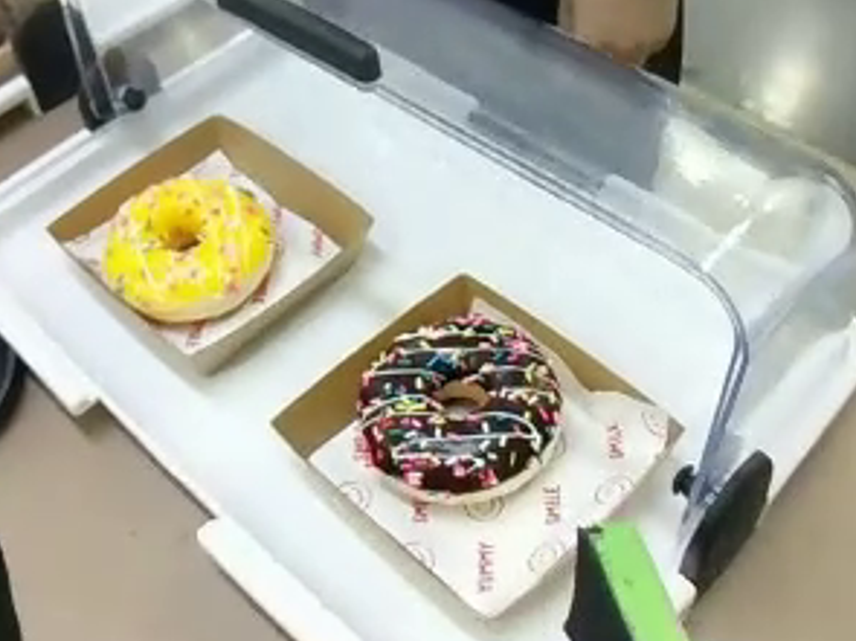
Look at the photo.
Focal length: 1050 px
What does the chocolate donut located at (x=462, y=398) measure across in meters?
0.091 m.
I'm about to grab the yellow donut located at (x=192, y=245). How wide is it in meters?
0.089 m.
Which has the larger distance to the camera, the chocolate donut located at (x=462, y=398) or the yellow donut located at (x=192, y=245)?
The yellow donut.
